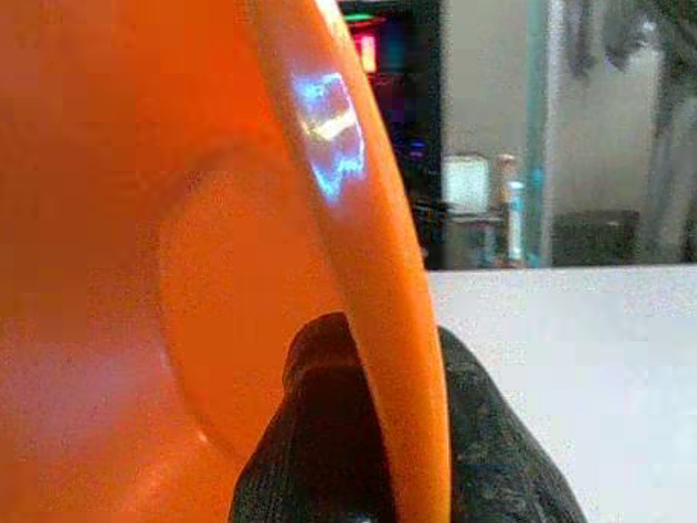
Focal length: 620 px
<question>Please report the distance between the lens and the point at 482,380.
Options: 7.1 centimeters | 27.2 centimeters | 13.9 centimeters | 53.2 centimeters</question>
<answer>7.1 centimeters</answer>
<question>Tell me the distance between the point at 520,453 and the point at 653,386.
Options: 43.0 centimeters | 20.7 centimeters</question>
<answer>43.0 centimeters</answer>
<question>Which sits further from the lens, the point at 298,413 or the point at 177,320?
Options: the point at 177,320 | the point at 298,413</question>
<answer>the point at 177,320</answer>
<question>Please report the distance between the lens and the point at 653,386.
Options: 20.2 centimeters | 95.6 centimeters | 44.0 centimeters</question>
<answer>44.0 centimeters</answer>
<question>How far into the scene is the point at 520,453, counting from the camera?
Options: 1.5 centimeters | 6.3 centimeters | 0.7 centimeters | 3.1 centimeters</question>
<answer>6.3 centimeters</answer>
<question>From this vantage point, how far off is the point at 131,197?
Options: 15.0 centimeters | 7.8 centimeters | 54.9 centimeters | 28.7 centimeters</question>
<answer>15.0 centimeters</answer>
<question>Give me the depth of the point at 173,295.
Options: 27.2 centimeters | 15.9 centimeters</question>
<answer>15.9 centimeters</answer>
